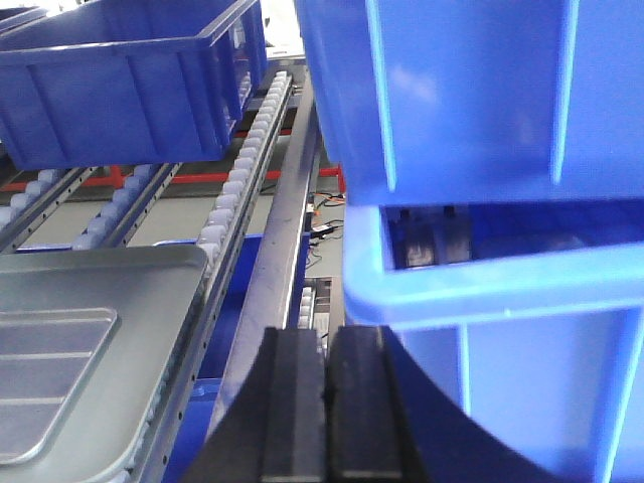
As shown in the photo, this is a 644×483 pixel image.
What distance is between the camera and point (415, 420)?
7.3cm

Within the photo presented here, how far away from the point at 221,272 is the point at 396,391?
1.405ft

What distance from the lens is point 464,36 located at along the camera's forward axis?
0.603 ft

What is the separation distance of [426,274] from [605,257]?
5.8 centimetres

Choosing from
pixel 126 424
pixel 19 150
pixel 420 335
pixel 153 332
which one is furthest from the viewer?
pixel 19 150

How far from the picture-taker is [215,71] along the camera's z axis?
25.90 inches

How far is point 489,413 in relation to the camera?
21.4cm

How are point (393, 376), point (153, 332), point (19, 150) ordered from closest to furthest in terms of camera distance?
1. point (393, 376)
2. point (153, 332)
3. point (19, 150)

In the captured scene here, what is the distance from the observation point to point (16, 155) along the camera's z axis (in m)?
0.69

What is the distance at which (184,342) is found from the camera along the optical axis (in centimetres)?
40.3

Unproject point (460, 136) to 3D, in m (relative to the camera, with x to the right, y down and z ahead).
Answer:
(0.057, -0.037, 0.205)

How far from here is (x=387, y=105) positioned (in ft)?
0.65

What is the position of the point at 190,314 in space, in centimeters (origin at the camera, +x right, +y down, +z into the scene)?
(-11.1, 7.5, 42.5)

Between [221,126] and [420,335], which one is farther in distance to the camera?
[221,126]

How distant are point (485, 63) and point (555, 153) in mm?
47

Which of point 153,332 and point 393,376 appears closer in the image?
point 393,376

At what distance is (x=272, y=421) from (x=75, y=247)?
1.825 ft

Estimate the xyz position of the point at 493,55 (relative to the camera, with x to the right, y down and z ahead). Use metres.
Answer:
(0.064, -0.063, 0.187)

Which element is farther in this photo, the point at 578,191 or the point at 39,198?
the point at 39,198

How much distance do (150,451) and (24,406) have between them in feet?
0.33

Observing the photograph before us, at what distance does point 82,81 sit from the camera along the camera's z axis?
0.64 m

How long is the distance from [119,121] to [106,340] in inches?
14.56

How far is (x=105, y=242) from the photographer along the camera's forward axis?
59.0 centimetres
